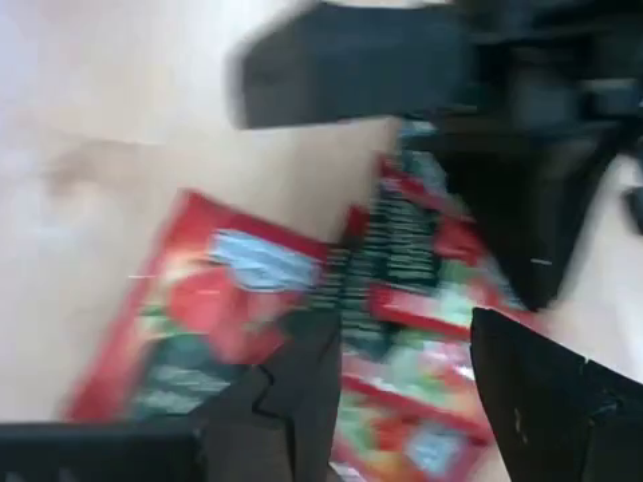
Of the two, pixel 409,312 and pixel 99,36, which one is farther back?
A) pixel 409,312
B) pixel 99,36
B) pixel 99,36

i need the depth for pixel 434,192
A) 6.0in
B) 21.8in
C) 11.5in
A) 6.0in

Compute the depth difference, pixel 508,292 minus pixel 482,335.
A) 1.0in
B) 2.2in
B) 2.2in

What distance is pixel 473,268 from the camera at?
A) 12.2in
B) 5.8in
B) 5.8in

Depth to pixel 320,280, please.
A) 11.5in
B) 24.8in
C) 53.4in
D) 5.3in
D) 5.3in

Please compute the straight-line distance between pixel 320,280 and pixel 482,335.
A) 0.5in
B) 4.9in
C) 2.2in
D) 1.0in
C) 2.2in

